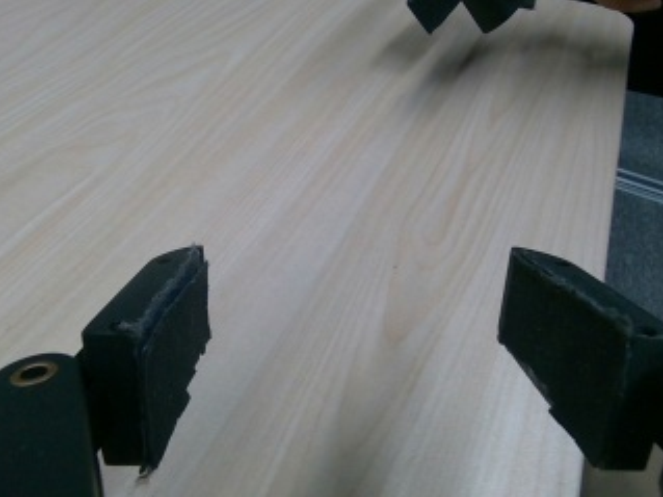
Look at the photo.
camera-to-point [553, 23] distance: 338mm
lens-to-point [285, 331] distance: 165mm
more distant: point [312, 381] or point [171, 169]: point [171, 169]
distant one of point [57, 196], point [229, 452]: point [57, 196]
point-to-point distance point [57, 196]–point [312, 381]: 146mm
